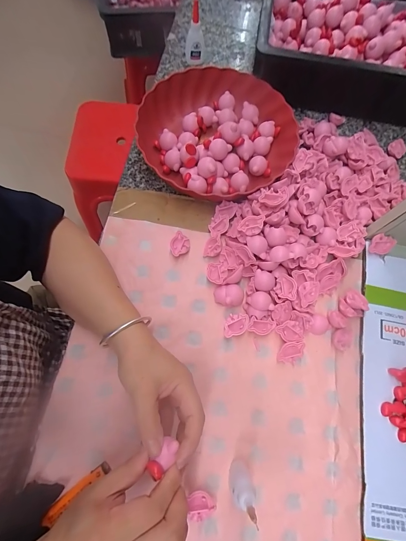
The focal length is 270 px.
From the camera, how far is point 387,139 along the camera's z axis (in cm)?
48.5

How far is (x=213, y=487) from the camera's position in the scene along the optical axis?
0.285 metres

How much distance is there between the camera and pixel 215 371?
0.331 m

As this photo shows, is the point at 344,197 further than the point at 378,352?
Yes

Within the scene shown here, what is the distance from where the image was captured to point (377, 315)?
35.2cm

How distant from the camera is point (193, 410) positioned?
23.7 cm

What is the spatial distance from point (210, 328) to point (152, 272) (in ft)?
0.367

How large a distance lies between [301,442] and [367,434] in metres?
0.079

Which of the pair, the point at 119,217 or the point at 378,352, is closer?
the point at 378,352

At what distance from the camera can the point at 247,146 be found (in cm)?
42.7

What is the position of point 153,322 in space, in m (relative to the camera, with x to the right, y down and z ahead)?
(-0.066, 0.070, 0.349)

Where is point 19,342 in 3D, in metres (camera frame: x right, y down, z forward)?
(-0.187, 0.075, 0.269)

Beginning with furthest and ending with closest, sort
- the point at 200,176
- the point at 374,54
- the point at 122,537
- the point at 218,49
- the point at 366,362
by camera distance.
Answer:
the point at 218,49
the point at 374,54
the point at 200,176
the point at 366,362
the point at 122,537

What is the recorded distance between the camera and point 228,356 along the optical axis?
1.107 feet

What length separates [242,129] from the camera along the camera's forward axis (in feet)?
1.464

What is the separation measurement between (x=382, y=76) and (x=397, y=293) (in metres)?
0.344

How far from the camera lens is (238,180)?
0.413m

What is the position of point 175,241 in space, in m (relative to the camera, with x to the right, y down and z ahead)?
(-0.038, -0.040, 0.380)

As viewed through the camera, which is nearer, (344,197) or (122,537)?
(122,537)

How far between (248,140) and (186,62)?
23.4cm

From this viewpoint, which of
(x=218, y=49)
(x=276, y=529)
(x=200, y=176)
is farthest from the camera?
(x=218, y=49)

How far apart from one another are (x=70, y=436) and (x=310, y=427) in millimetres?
281

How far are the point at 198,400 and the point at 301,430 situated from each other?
157 mm
